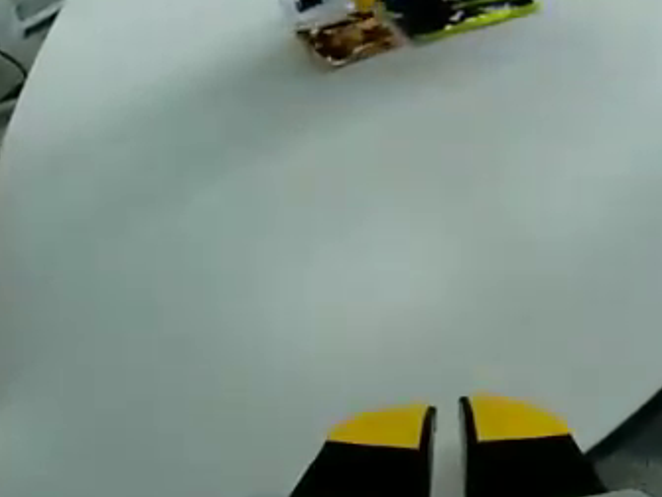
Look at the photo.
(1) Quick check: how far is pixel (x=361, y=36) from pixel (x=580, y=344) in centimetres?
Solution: 24cm.
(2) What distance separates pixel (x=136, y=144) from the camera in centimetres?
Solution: 26cm.
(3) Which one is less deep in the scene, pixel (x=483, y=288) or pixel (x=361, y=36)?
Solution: Pixel (x=483, y=288).
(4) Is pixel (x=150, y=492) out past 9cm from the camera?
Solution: Yes.
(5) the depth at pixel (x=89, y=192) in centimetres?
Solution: 25cm.
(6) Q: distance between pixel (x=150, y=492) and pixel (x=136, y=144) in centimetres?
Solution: 21cm.
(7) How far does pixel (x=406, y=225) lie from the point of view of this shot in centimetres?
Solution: 19cm.
